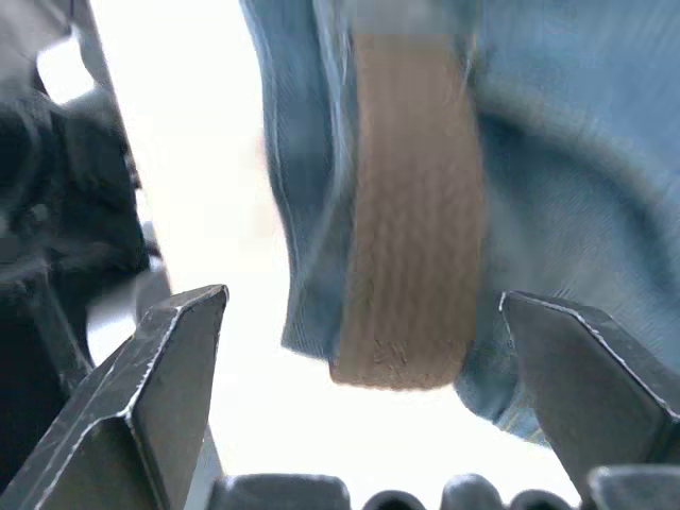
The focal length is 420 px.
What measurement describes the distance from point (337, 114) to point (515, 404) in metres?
0.087

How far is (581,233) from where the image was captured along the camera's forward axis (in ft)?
0.366

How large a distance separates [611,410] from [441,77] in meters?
0.086

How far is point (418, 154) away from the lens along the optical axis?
102mm

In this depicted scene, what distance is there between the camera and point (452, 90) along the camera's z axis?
0.359 feet

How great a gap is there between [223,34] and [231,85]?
0.084ft

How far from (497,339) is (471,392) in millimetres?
16

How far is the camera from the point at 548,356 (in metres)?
0.084

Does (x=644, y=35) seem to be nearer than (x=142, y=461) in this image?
No

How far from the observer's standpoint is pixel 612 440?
6.7cm

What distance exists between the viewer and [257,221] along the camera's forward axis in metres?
0.144

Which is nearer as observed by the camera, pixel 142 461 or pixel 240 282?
pixel 142 461

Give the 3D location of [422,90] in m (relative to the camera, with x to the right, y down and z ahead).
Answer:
(0.021, -0.042, 0.107)

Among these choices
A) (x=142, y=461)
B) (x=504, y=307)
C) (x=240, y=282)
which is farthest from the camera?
(x=240, y=282)

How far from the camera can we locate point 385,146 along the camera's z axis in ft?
0.335

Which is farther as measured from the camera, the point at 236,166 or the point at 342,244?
the point at 236,166

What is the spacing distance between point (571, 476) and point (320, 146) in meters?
0.095

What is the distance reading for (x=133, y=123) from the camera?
0.534 ft

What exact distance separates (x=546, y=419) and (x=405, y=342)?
0.109 feet

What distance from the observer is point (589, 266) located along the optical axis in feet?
0.360

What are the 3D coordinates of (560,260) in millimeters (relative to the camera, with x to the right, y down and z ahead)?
(59, 2, 111)

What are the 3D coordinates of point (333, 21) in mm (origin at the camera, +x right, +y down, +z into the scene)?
(-2, -65, 117)

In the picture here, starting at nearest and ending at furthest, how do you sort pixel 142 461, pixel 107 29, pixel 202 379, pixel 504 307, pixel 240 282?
1. pixel 142 461
2. pixel 202 379
3. pixel 504 307
4. pixel 240 282
5. pixel 107 29
